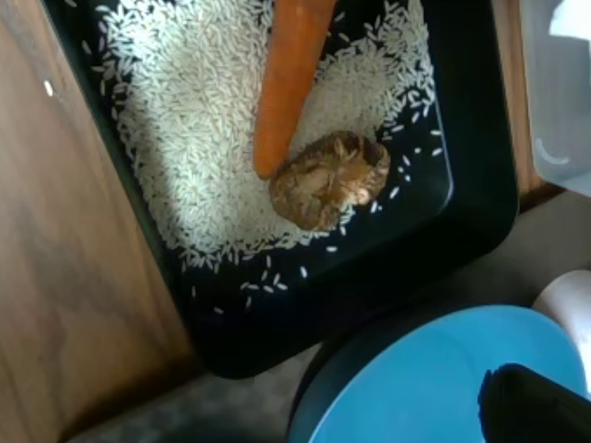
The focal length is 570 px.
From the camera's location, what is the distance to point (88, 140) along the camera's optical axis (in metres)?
0.248

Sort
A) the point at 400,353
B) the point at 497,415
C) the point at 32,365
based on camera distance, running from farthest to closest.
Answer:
the point at 400,353
the point at 32,365
the point at 497,415

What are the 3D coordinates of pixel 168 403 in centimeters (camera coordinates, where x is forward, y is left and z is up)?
(31.0, 7.1, -10.1)

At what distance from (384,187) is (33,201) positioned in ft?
0.608

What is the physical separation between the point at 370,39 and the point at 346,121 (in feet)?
0.139

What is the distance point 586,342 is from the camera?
0.379 meters

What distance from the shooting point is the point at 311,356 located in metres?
0.342

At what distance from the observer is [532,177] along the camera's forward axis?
372mm

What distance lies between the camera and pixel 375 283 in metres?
0.326

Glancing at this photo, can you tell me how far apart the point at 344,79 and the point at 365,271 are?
0.357 feet

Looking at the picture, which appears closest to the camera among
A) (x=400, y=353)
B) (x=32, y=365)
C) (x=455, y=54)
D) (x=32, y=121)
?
(x=32, y=121)

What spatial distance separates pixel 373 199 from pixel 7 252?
193 mm

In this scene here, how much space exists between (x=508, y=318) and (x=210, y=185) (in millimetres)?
200

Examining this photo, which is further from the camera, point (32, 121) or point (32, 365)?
point (32, 365)

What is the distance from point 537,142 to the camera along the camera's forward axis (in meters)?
0.360

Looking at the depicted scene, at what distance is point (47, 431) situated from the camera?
0.946ft

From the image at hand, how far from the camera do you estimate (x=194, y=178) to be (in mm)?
273

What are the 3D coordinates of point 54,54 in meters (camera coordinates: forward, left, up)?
(0.230, 0.104, 0.072)

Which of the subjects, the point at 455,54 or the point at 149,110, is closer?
the point at 149,110

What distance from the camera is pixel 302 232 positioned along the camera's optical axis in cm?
31.0

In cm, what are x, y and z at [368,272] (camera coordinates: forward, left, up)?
(33.0, -4.0, -2.9)

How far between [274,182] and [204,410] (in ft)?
0.459
